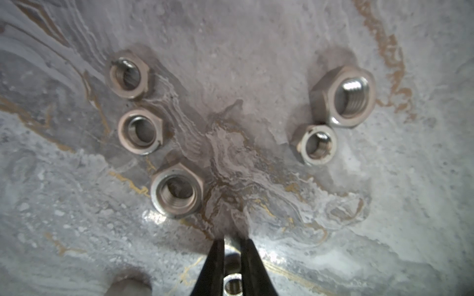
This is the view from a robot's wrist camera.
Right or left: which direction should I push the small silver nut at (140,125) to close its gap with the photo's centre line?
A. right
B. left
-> A.
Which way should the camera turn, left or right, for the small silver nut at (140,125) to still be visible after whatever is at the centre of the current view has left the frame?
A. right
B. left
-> B.
